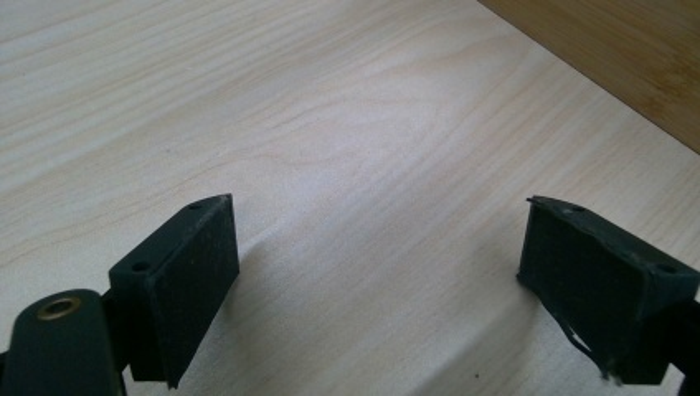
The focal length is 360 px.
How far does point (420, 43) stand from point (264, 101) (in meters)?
0.077

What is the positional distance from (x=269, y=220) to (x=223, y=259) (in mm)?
42

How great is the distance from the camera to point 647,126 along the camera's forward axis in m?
0.146

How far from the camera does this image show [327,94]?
0.491 feet

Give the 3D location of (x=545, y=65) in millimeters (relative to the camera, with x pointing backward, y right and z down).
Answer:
(-164, 91, -61)

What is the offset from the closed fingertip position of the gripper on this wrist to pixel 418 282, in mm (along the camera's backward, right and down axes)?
(0, 11, 20)

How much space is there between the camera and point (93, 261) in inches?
4.61

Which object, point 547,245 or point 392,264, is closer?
point 547,245

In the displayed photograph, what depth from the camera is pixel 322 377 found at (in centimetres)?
10.0

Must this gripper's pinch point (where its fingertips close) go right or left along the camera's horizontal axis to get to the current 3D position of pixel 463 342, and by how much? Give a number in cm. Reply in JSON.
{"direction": "right", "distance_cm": 2.3}

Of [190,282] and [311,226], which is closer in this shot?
[190,282]

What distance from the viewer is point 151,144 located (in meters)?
0.140

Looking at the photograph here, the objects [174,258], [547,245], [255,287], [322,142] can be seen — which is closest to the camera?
[174,258]

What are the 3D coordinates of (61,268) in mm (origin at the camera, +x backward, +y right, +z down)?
(-115, -93, 23)

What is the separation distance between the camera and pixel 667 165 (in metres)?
0.137

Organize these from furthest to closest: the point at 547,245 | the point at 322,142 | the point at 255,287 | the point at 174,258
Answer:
1. the point at 322,142
2. the point at 255,287
3. the point at 547,245
4. the point at 174,258

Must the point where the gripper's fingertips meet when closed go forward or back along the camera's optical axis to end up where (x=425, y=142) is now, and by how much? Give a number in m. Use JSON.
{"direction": "forward", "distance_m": 0.026}

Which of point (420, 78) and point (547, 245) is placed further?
point (420, 78)

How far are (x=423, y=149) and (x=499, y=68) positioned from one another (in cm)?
5.9

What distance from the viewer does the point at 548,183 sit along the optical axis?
5.28 inches

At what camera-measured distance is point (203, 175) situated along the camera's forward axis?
0.134 m

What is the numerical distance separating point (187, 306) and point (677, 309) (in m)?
0.091

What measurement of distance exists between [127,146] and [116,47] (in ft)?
0.199

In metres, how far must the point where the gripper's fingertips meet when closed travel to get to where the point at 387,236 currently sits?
0.010

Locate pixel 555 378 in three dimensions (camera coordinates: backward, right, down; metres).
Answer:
(-0.104, 0.061, 0.053)

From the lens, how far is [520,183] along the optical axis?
0.436ft

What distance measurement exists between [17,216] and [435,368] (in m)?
0.149
